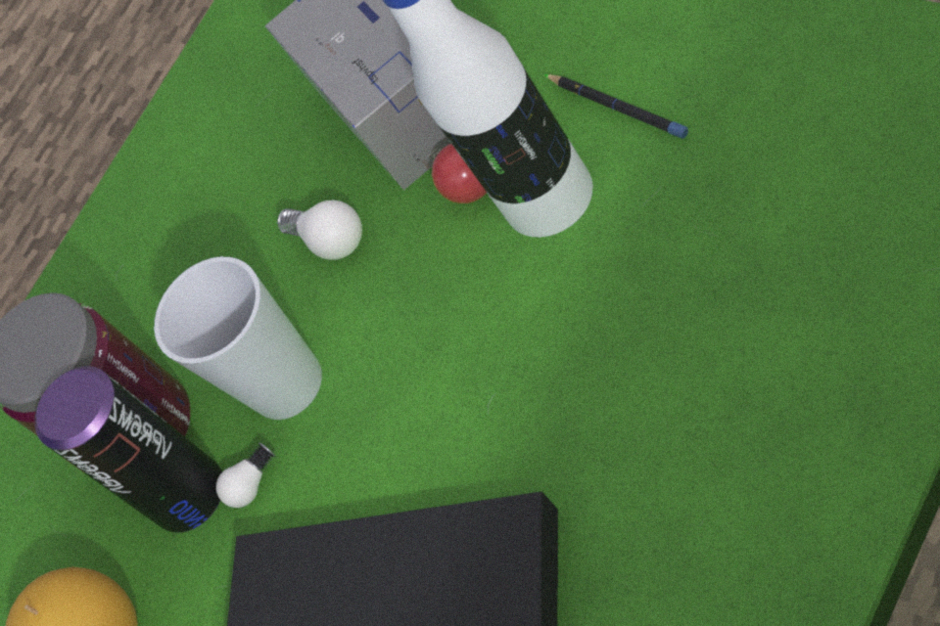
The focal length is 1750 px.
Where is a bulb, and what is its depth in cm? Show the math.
Position in the image: (324, 228)
Edge pixels: (316, 205), (326, 258)
Apparent size = sqrt((326 - 316)^2 + (258 - 205)^2) = 54 px
Actual size ≈ 3.5 cm
Distance from the camera = focal length * actual size / apparent size = 1750 * 3.5 / 54 = 113.4 cm
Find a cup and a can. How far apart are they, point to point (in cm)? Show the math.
Cup: at (256, 357), depth ≈ 103.6 cm
Can: at (127, 449), depth ≈ 100.9 cm
Gap across the image ≈ 8.8 cm
Depth gap = 103.6 - 100.9 = 2.7 cm
Distance = sqrt(gap across the image^2 + depth gap^2) = sqrt(8.8^2 + 2.7^2) = 9.2 cm
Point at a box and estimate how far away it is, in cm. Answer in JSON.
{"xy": [363, 78], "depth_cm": 111.5}
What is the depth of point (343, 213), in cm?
112.4
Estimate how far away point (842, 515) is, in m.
0.925
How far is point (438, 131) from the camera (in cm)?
113.9
